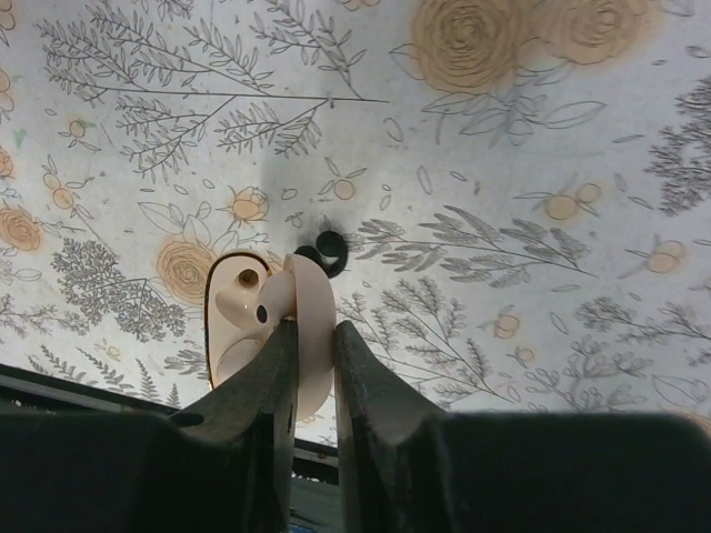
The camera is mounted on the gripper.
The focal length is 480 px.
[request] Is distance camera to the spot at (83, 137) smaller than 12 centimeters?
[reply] Nope
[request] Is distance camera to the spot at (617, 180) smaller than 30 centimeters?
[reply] Yep
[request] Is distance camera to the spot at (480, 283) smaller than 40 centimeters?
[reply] Yep
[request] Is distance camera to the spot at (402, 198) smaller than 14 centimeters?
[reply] Nope
